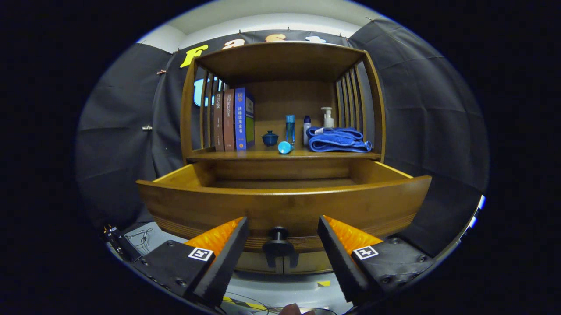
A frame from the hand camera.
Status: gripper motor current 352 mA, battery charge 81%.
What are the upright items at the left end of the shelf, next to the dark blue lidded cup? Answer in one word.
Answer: Books
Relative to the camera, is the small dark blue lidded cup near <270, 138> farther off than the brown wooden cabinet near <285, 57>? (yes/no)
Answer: Yes
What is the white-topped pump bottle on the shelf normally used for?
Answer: It is normally used for dispensing a liquid such as soap or lotion.
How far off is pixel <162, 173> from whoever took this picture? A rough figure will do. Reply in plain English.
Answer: Looks like 998 mm.
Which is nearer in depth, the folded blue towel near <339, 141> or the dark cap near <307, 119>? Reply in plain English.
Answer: Pretty sure it's the folded blue towel.
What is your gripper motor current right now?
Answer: My gripper motor current is 352 mA.
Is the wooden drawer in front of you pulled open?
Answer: Yes, it's open.
